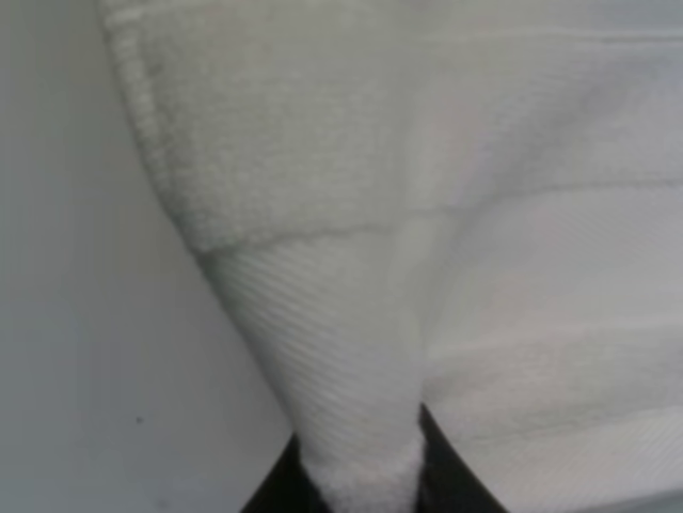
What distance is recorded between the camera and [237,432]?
180 mm

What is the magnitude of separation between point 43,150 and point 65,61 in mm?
23

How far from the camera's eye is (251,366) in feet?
0.57

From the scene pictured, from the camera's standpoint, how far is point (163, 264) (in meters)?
0.17

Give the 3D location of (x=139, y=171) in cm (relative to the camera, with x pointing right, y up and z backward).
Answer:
(-5.0, 2.2, -16.2)

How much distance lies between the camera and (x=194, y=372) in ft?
0.58

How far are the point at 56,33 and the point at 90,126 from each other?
0.02 m

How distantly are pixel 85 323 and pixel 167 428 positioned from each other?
0.121 feet

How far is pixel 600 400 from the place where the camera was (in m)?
0.16

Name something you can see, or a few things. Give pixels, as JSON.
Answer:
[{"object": "woven band", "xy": [352, 354]}]

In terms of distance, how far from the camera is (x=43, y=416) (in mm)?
184

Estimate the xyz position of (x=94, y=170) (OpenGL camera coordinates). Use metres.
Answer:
(-0.062, 0.023, -0.163)

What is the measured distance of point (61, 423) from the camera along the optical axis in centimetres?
18.5

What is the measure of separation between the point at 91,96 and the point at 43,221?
0.04 meters

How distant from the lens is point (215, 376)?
17.7cm
